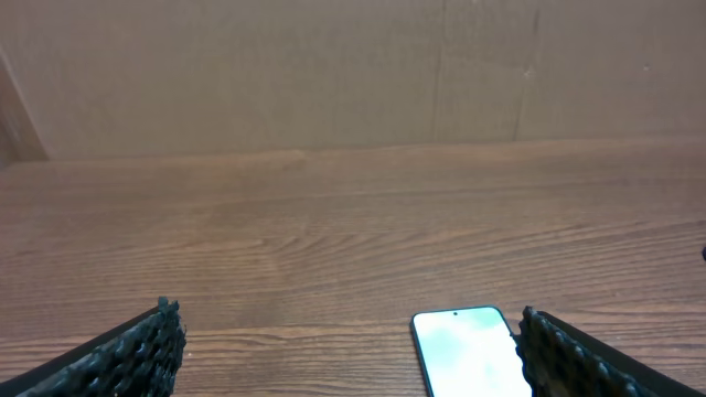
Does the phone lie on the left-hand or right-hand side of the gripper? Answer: For the phone, it's right.
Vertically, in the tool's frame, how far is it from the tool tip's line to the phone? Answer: Looks like 151 mm down.
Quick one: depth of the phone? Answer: Around 264 mm.
